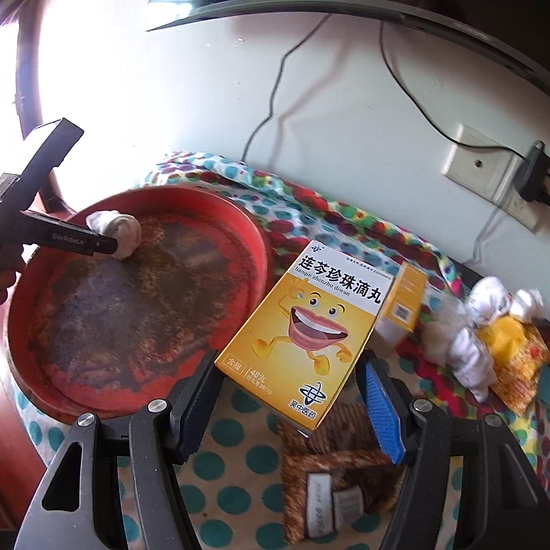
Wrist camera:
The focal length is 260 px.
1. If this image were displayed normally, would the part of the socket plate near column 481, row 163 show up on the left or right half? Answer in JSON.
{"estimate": "right"}
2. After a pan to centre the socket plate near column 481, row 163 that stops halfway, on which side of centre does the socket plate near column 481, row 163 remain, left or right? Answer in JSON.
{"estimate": "right"}
